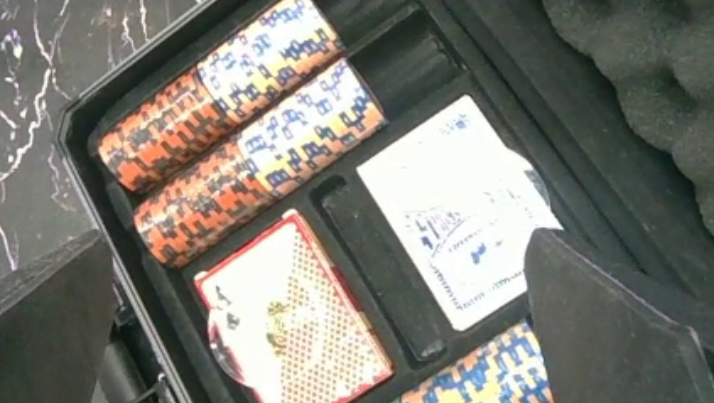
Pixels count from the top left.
Operator: Check whether the distance from the camera to the point at (4, 150) is below 30 cm. Return a boolean.
Robot: False
Operator: Of the point at (227, 127) and the point at (682, 231), which is a longer way from the camera? Reply in plain English.
Robot: Looks like the point at (227, 127).
Operator: Check: the point at (520, 69) nearer than 10 cm to camera? Return a boolean.
Robot: False
Operator: Which one is more in the foreground, the point at (201, 176) or the point at (31, 307)? Reply in plain English.
Robot: Looks like the point at (31, 307).
Operator: depth from camera for the point at (331, 134)
No need to be exact. Reply in plain English.
Robot: Somewhere near 35 cm.
